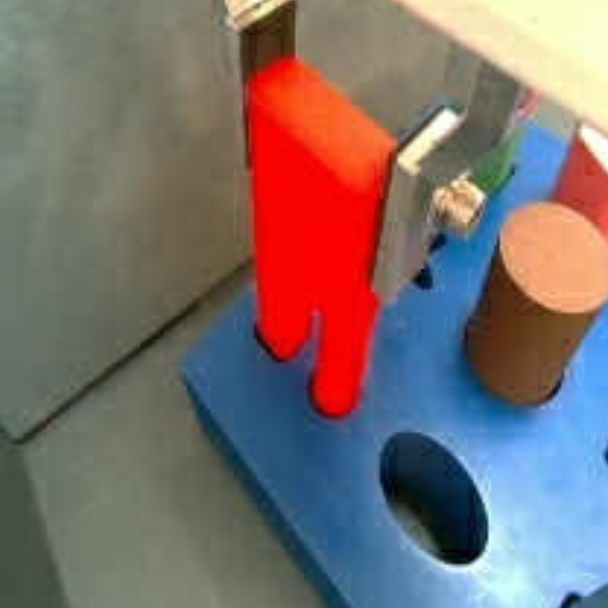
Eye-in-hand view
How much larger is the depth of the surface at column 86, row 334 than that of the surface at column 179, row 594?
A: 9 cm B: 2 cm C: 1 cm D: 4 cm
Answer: D
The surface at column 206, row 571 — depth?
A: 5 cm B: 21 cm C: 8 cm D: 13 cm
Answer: B
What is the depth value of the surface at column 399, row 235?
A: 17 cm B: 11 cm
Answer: B
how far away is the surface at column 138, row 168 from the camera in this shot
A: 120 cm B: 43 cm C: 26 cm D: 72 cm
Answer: C
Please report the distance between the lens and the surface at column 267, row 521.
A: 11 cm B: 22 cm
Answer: B
